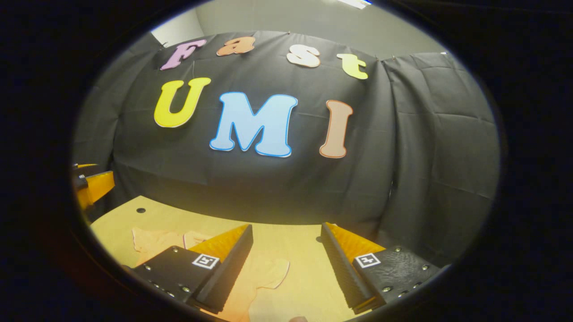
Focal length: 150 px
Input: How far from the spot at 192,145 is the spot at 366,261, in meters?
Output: about 0.684 m
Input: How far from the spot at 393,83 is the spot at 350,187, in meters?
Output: about 0.784 m
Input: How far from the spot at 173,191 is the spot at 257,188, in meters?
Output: about 0.423 m
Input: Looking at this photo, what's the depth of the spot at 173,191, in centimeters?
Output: about 51.7 cm
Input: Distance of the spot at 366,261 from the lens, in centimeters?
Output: about 5.6 cm
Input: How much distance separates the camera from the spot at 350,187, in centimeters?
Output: about 64.6 cm
